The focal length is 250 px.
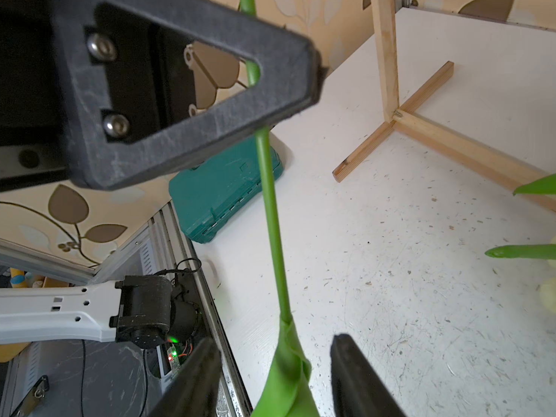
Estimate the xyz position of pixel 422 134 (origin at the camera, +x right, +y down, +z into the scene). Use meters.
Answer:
(0.228, -0.109, 0.407)

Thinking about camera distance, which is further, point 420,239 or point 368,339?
point 420,239

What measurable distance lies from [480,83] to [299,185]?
0.34m

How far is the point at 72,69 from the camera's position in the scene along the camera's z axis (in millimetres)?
83

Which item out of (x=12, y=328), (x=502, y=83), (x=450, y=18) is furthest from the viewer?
(x=450, y=18)

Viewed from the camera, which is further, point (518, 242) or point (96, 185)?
point (518, 242)

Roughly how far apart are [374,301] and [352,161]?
21.7 cm

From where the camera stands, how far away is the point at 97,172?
0.298 ft

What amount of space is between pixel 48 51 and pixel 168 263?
0.53 meters

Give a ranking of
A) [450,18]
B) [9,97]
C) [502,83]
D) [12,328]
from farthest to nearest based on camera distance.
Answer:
[450,18] > [502,83] > [12,328] > [9,97]

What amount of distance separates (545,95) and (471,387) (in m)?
0.39

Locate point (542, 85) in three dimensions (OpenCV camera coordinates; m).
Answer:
(0.388, -0.167, 0.381)

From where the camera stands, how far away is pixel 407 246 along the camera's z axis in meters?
0.36

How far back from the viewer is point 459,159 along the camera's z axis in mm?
378

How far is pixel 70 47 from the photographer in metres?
0.08

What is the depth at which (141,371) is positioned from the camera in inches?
18.06

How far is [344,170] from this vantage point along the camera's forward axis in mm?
446

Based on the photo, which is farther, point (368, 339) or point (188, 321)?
point (188, 321)

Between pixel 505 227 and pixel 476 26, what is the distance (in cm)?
38.6

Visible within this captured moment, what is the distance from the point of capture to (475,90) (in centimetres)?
42.4

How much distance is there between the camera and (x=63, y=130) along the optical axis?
0.300ft

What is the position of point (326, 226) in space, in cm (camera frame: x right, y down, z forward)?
(8.2, 2.8, 43.0)

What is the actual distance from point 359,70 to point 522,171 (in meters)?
0.37
